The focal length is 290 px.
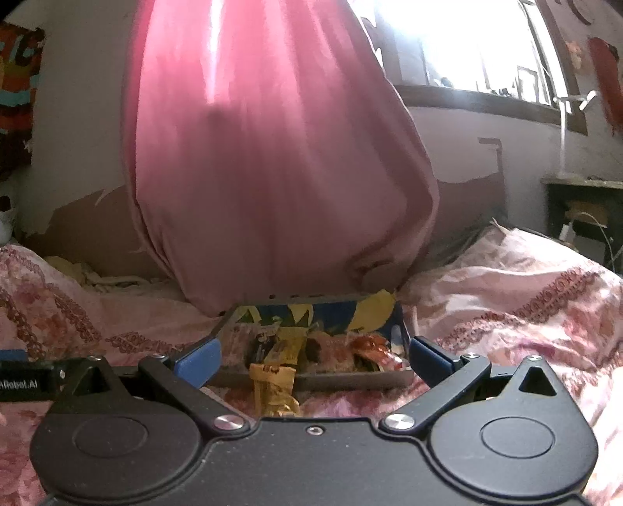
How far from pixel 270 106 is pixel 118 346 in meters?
0.681

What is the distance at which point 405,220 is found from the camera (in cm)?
68.9

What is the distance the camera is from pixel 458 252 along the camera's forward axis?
0.762 meters

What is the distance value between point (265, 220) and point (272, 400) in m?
0.531

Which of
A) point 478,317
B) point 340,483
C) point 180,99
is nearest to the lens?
point 340,483

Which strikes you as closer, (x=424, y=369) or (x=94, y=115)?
(x=424, y=369)

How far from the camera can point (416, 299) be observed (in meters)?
0.610

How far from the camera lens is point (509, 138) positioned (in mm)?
780

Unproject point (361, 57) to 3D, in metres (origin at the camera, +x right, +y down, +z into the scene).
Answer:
(0.113, -0.515, 0.569)

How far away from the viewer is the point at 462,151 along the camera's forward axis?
0.806 m

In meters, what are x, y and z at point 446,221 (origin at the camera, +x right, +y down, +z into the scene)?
(0.416, -0.151, 0.850)

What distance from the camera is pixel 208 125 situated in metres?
0.766

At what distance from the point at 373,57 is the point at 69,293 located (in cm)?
96.9

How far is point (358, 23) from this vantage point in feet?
1.665

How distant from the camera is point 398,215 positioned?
27.71 inches

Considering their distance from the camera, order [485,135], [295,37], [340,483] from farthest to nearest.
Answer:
[485,135] > [295,37] > [340,483]

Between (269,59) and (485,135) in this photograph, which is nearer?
(269,59)

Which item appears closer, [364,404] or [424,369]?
[424,369]

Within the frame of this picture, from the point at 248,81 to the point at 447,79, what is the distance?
0.693 m

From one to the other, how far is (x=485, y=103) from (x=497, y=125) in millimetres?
87

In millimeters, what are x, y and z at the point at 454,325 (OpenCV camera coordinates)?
(252, 102, 476)

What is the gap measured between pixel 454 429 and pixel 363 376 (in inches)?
14.27

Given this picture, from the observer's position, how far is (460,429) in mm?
50
